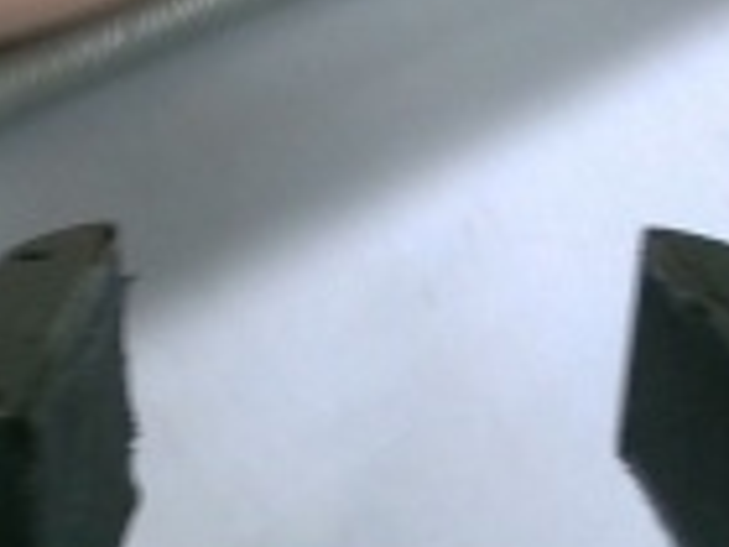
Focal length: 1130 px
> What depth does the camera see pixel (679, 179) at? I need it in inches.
7 in.
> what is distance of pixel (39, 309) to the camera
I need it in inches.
4 in.
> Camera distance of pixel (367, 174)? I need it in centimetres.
18 cm.
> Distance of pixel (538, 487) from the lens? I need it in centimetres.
16 cm.
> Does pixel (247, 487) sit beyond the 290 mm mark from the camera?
No.
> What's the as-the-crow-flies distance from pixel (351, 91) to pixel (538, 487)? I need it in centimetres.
8 cm.
